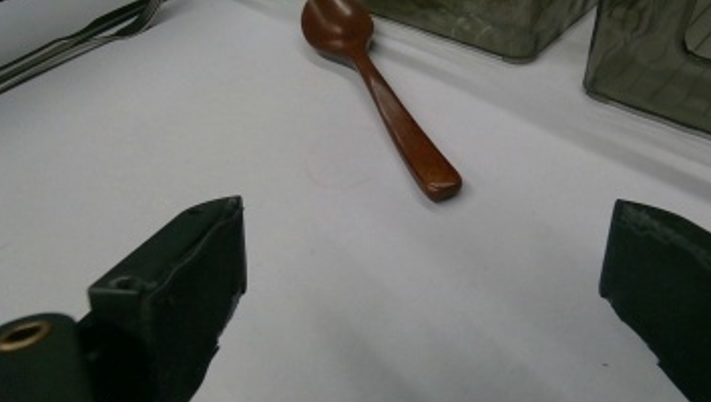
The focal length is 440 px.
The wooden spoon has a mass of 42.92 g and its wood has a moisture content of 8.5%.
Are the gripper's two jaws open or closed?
The gripper's jaws are open.
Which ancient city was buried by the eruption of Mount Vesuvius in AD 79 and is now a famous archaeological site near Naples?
The city was Pompeii.
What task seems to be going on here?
Reaching to pick up a spoon
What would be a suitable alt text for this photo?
A brown wooden spoon lies on a white surface in front of a gripper's dark jaws, with metal utensils and translucent containers near the edges.
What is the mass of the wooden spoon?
The wooden spoon has a mass of 42.92 g.
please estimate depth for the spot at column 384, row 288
15.2 centimeters
